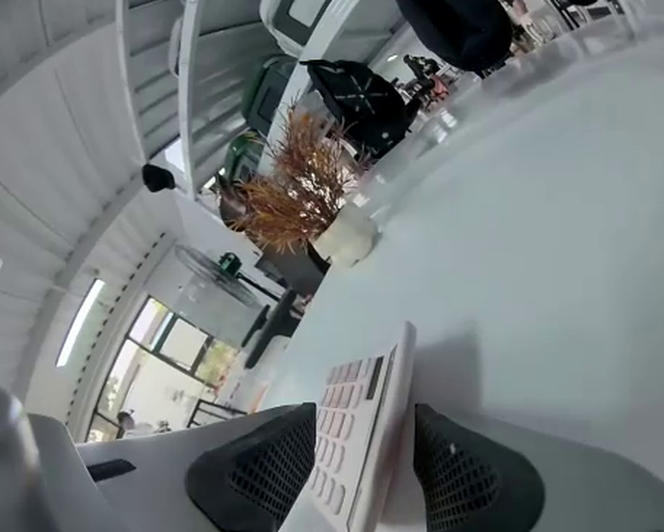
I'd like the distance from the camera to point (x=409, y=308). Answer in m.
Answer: Approximately 0.189 m.
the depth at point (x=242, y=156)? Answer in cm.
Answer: Approximately 95.0 cm.
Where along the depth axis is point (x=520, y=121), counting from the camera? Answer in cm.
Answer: Approximately 23.3 cm.
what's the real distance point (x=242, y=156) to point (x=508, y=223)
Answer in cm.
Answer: Approximately 107.2 cm.
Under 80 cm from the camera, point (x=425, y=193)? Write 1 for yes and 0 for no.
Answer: 1
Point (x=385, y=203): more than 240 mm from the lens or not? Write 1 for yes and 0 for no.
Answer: 1
